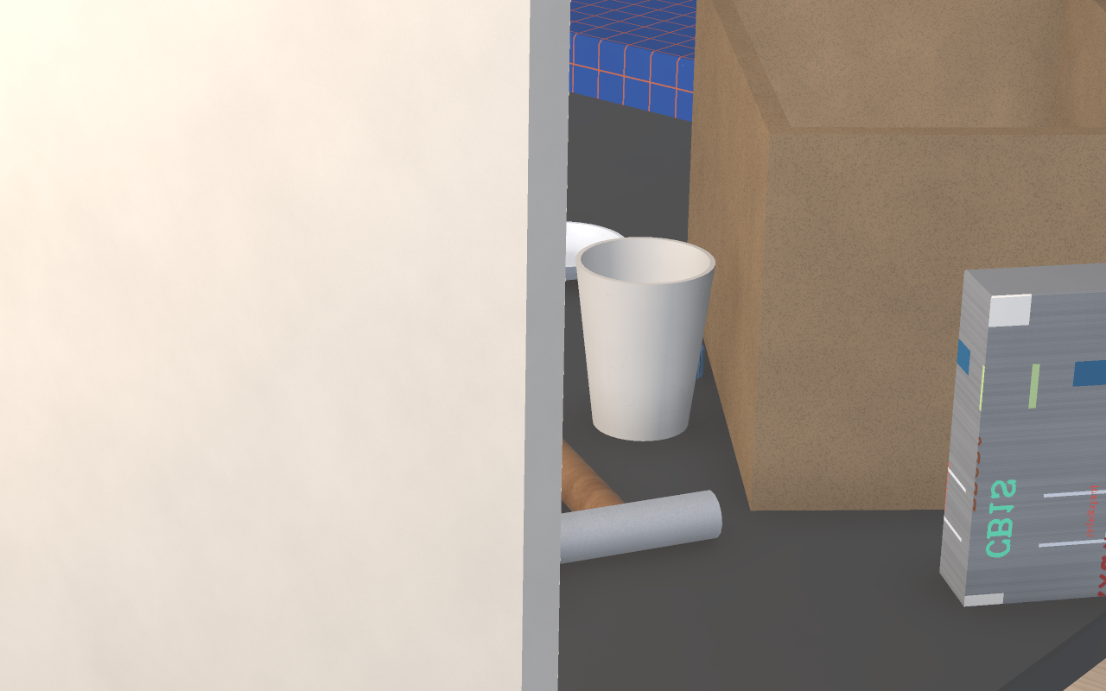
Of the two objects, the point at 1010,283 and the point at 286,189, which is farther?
the point at 1010,283

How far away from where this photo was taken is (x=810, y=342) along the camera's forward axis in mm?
1347

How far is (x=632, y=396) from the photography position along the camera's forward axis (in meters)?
1.456

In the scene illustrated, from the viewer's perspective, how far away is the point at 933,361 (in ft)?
4.444

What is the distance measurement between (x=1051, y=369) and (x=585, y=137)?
0.851 m

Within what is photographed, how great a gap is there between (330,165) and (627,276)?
65.5 centimetres

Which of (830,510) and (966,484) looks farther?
(830,510)

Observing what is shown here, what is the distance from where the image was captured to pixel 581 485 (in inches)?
53.34

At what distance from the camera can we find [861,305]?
1.340 m

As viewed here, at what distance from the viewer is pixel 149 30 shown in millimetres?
897

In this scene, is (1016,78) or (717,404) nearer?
(717,404)

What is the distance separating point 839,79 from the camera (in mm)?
1673

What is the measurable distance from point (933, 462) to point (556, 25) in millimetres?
649

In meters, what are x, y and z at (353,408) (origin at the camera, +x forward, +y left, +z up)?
(0.882, 0.071, -0.023)

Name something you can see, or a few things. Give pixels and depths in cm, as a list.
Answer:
- cup [643, 332]: 143.4 cm

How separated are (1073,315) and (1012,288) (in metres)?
0.034

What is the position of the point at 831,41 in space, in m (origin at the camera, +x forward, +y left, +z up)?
(1.663, -0.188, 0.205)

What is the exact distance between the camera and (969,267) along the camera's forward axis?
1.335 meters
